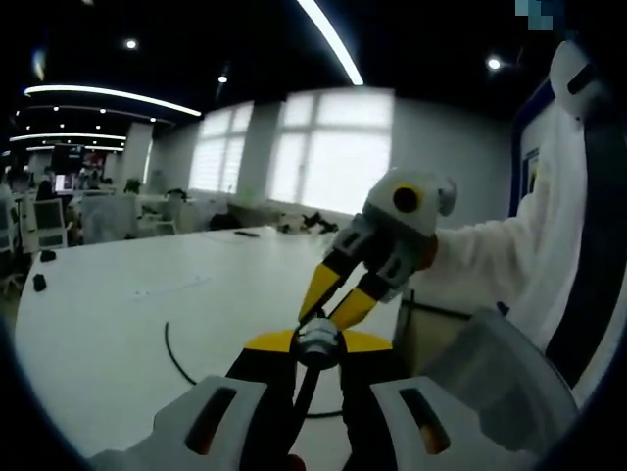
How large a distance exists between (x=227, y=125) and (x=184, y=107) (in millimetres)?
994

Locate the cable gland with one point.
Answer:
(318, 341)

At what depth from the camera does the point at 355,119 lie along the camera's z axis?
7.501 ft

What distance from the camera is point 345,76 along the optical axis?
222.5 centimetres

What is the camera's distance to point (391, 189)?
18.2cm

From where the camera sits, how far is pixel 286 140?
8.856 ft

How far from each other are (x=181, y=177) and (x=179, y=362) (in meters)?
4.673

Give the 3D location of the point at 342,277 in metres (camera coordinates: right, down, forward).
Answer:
(0.021, 0.032, 0.164)

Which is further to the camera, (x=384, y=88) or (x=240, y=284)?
(x=384, y=88)

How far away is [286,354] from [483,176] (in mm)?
2606

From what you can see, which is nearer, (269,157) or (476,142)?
(476,142)

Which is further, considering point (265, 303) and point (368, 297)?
point (265, 303)

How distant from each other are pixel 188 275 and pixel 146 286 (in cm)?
16.9

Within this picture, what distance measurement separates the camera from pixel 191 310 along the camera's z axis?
42.6 cm

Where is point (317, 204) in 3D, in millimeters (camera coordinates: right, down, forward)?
(20, -414, 2633)

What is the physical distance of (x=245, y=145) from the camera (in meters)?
2.995

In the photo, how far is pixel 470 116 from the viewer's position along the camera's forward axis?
1641 mm

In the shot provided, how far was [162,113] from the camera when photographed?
10.156 ft
